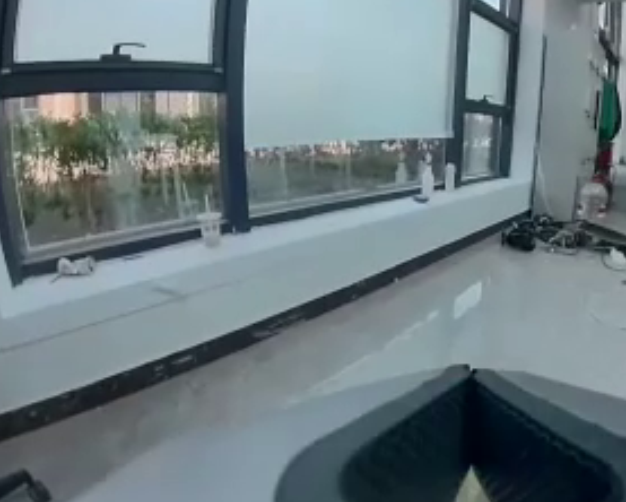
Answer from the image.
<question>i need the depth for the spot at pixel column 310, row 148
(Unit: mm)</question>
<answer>1816</answer>
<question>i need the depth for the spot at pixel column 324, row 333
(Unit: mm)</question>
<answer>1566</answer>
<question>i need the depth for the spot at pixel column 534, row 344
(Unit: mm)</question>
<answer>1202</answer>
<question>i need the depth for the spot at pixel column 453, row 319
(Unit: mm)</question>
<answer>1503</answer>
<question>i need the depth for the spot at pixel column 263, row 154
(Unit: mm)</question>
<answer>1684</answer>
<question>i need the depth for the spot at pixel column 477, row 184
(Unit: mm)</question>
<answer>2607</answer>
